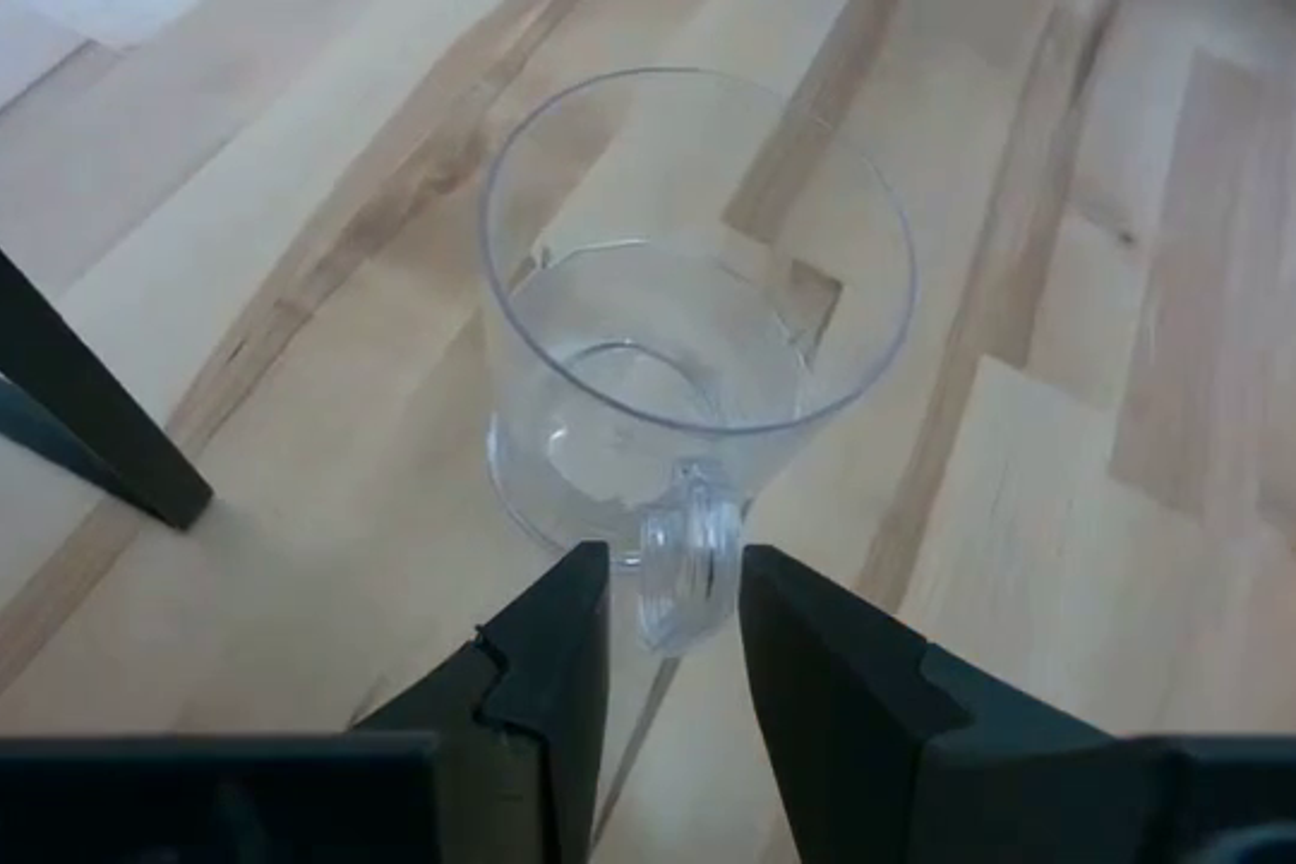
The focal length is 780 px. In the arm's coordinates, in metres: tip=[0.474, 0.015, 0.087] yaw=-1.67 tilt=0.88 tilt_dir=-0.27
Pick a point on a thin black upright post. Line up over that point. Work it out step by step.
Thin black upright post: pixel (27, 337)
Spot straight below the gripper: (589, 689)
Error right in the image ≈ -0.091 m
Error up in the image ≈ 0.027 m
Image right, in the arm's axes = (cos(yaw), sin(yaw)) = (cos(-1.67), sin(-1.67)) = (-0.099, -0.995)
Image up, in the arm's axes = (-sin(yaw), cos(yaw)) = (0.995, -0.099)
Move = error right · image right + error up · image up = -0.091 · (-0.099, -0.995) + 0.027 · (0.995, -0.099) = (0.036, 0.088) m
Target = tip + move = (0.474, 0.015) + (0.036, 0.088) = (0.510, 0.103) m
Length of the move = √(0.036² + 0.088²) = 0.095 m
Already lined up (within 0.02 m)? 0.095 ≥ 0.02, so no
